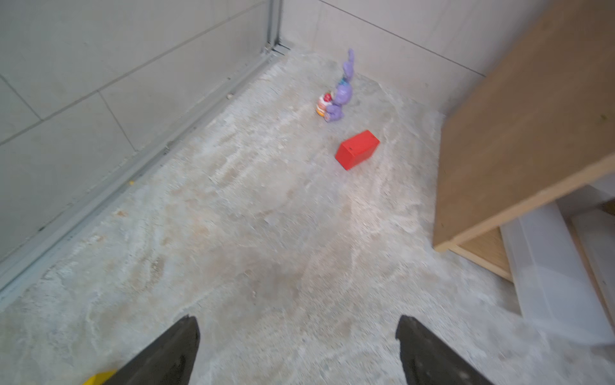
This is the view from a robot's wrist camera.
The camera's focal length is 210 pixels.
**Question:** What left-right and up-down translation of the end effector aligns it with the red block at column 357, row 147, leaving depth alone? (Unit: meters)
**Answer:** right: 0.079m; up: 0.016m

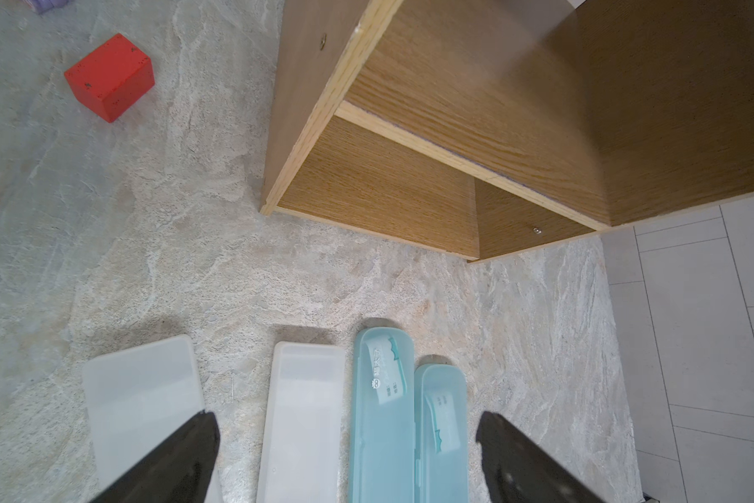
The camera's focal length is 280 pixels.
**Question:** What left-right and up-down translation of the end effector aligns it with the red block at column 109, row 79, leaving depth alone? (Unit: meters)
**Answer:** left: 0.190m; up: 0.108m

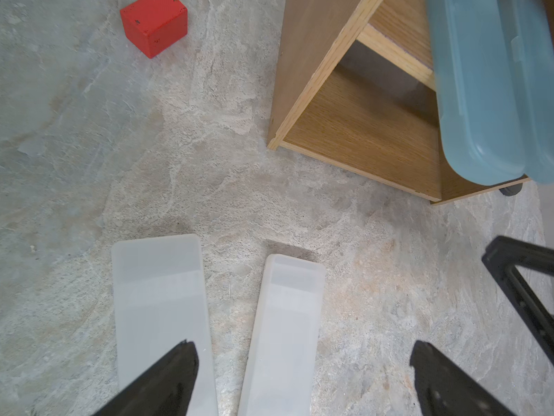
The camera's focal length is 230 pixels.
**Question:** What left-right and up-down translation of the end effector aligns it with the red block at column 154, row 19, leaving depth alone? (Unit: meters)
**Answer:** left: 0.147m; up: 0.147m

